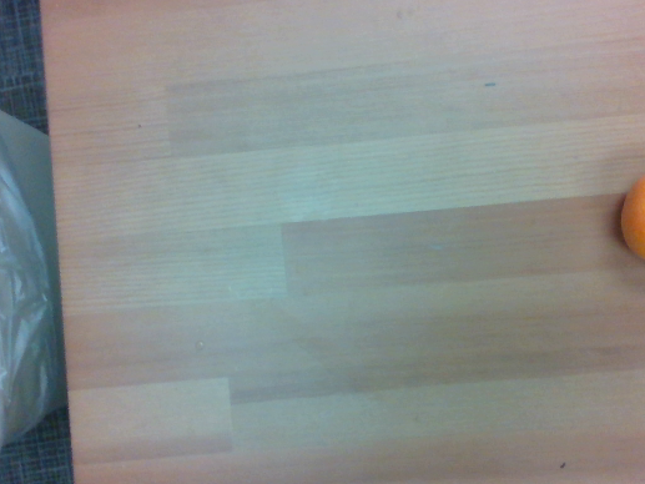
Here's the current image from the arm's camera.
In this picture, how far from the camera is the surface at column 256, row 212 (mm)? The camera is 446 millimeters from the surface at column 256, row 212.
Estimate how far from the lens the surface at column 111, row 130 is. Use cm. Roughly 45.5 centimeters from the viewpoint.
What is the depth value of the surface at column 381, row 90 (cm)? 44.5 centimeters or so.
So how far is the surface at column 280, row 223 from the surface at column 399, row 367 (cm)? Roughly 10.9 centimeters in a straight line.
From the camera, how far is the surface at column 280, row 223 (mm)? About 445 millimeters from the camera.
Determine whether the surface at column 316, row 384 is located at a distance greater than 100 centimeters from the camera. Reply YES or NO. NO
